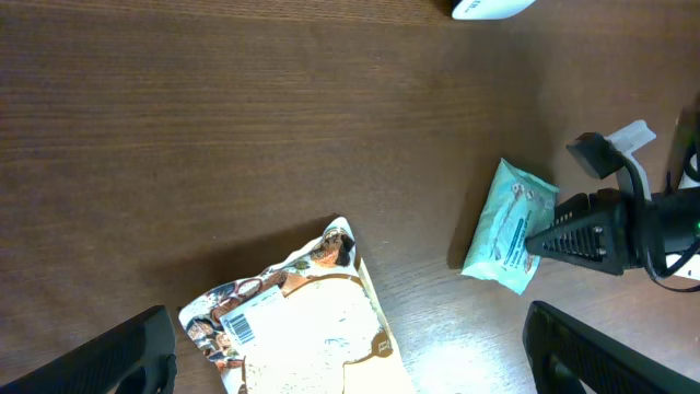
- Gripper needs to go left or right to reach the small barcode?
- left
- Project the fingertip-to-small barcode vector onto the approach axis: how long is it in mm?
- roughly 130 mm
